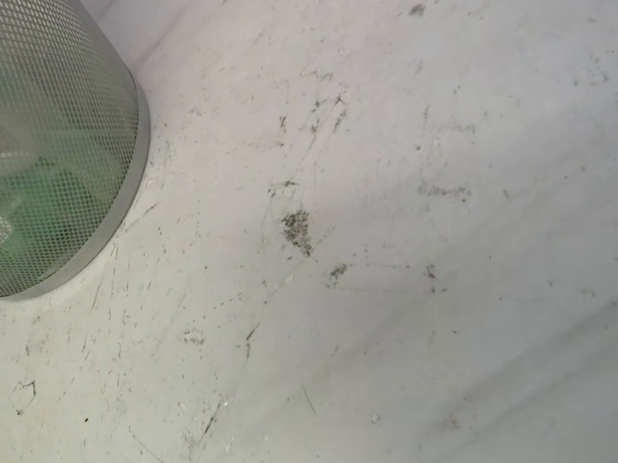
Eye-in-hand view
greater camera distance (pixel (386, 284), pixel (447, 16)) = Pixel (447, 16).
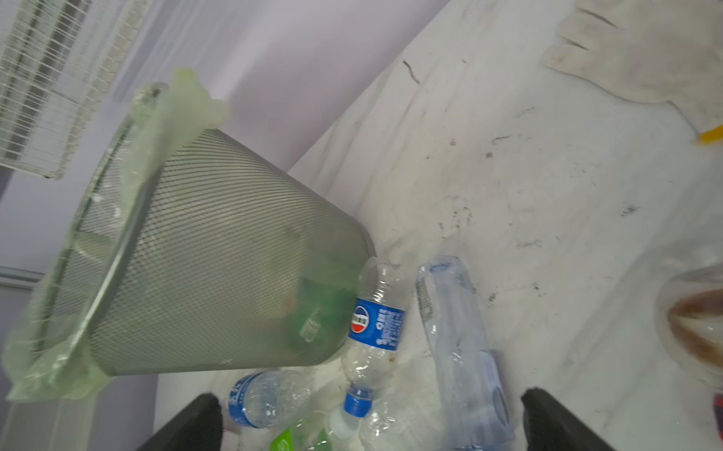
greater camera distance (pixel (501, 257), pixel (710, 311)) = Pixel (501, 257).
